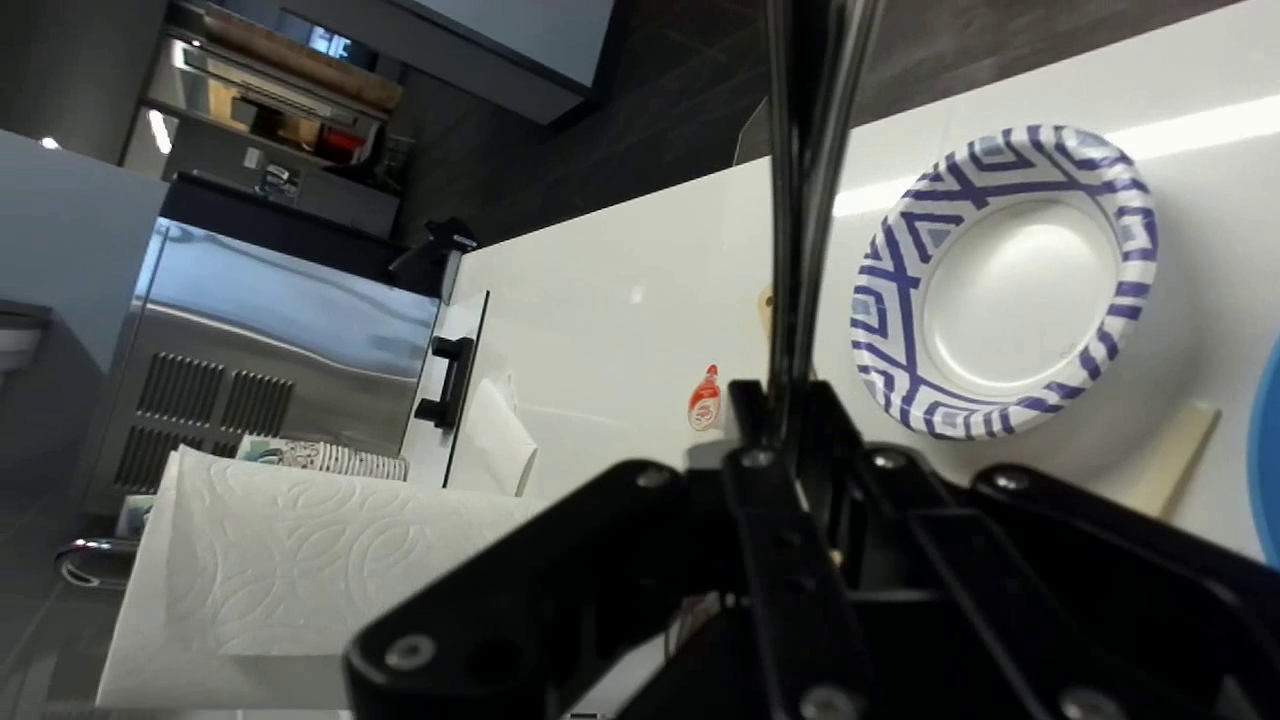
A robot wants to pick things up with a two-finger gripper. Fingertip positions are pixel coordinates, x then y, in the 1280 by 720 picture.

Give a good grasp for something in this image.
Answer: [[1058, 225], [1122, 128]]

